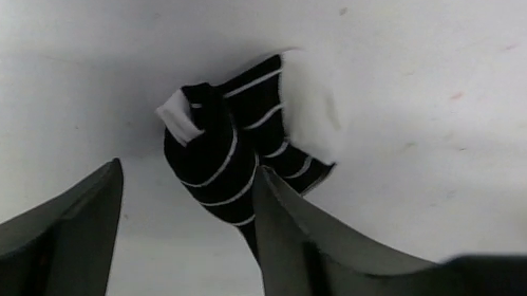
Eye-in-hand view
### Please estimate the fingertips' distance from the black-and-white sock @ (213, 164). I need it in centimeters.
2.1 centimeters

